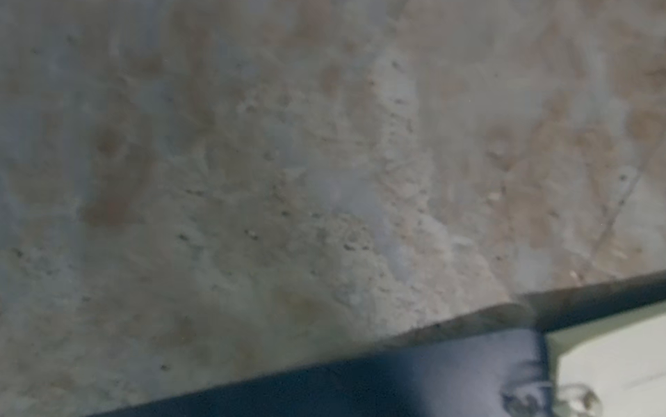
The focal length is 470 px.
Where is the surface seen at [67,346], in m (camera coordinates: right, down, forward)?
(-0.051, 0.025, 0.088)

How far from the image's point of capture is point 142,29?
7.9 cm

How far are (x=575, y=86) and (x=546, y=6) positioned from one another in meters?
0.014

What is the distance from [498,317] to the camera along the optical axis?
0.093 metres

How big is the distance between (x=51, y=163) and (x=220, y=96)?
0.032 meters

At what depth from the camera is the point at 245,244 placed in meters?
0.087

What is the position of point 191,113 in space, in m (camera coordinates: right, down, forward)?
(-0.025, -0.015, 0.082)

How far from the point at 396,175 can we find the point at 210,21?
41mm

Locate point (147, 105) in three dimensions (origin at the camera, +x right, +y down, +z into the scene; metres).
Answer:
(-0.032, -0.017, 0.081)

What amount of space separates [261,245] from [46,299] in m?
0.041

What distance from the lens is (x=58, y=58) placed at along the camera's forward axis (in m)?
0.079

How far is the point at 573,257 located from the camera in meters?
0.092

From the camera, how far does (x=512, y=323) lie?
94mm

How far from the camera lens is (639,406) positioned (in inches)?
3.84

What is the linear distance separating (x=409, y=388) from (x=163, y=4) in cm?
7.9

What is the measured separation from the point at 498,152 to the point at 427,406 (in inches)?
1.88

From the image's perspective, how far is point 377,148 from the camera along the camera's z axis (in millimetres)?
85

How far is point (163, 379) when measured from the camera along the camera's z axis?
90 millimetres
